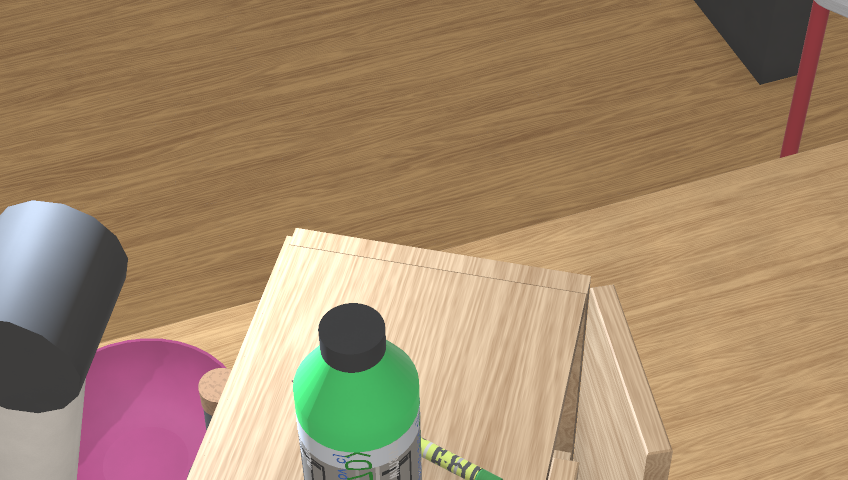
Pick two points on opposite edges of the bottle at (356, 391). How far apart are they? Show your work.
Physical size ≈ 5.7 cm
Edge pixels: (294, 394), (418, 390)
Size in pixels = √((418 - 294)² + (394 - 390)²) = 124 px
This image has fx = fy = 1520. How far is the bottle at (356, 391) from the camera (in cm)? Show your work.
Distance = focal length × physical size / size in pixels = 1520 × 5.7 / 124 = 69.9 cm
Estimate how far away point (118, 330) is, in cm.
246.8
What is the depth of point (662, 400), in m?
1.408
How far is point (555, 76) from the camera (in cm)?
288.5
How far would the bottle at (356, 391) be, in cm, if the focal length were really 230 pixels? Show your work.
Distance = focal length × physical size / size in pixels = 230 × 5.7 / 124 = 10.6 cm
